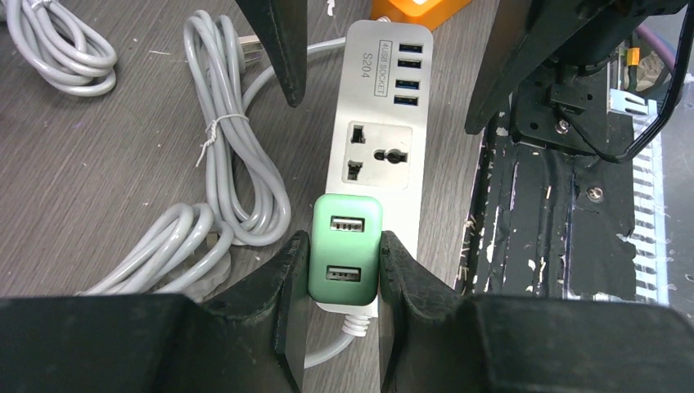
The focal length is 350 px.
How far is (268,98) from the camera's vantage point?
27.2cm

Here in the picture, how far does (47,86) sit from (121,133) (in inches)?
2.95

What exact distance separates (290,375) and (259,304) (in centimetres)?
2.1

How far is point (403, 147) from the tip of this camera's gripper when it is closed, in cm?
6.2

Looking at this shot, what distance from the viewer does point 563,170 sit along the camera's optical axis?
0.259 m

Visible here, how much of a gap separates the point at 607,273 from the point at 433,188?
0.414 ft

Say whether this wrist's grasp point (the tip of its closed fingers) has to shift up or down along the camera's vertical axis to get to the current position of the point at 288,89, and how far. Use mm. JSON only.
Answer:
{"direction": "up", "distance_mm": 70}

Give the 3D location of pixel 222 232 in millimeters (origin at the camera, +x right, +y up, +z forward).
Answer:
(-76, -20, 216)

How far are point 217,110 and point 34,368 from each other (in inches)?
8.85

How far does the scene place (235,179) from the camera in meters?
0.247

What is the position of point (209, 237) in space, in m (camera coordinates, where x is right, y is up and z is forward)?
(-0.088, -0.024, 0.225)

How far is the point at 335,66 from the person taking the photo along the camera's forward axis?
0.285 meters

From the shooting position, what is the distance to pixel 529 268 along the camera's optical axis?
0.767 ft

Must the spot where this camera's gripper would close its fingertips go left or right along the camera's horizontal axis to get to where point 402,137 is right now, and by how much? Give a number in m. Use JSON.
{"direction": "right", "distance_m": 0.031}

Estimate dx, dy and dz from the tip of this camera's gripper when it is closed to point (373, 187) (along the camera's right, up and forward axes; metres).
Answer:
(0.016, 0.024, 0.028)

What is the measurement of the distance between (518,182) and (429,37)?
128 millimetres

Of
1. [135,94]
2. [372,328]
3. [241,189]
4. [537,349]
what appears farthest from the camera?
[135,94]

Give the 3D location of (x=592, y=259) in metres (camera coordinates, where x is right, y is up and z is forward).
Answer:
(0.165, -0.040, 0.235)

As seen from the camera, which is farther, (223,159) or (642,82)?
(642,82)

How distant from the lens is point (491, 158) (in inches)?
10.34

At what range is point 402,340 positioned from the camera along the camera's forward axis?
6.0cm

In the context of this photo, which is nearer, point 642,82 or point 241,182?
point 241,182

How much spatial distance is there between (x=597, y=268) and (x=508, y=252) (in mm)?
59

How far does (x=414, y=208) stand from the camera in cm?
17.7

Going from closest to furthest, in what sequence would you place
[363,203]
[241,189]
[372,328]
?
[363,203]
[372,328]
[241,189]

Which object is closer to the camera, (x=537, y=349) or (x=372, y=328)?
(x=537, y=349)

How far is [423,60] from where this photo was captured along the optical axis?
189mm
